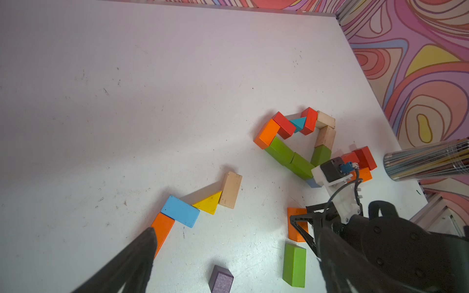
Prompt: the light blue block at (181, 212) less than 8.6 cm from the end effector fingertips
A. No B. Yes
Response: A

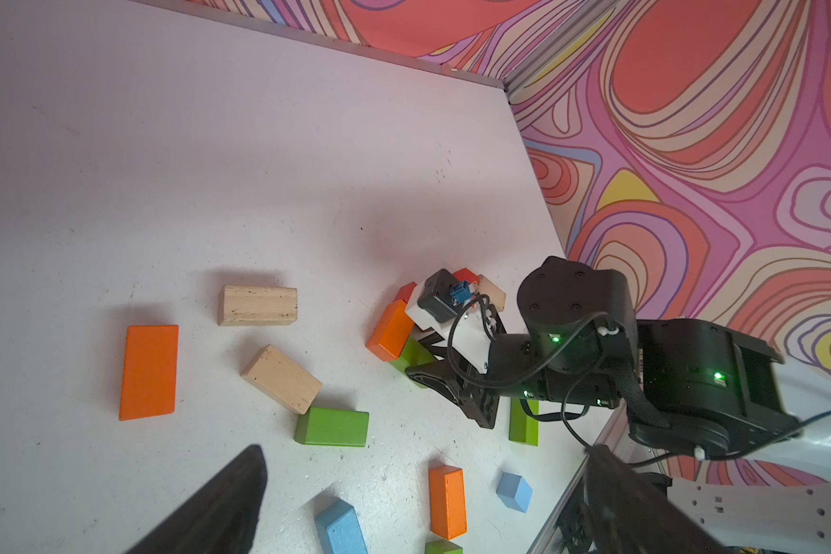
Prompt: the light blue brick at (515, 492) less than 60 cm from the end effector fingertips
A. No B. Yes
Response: B

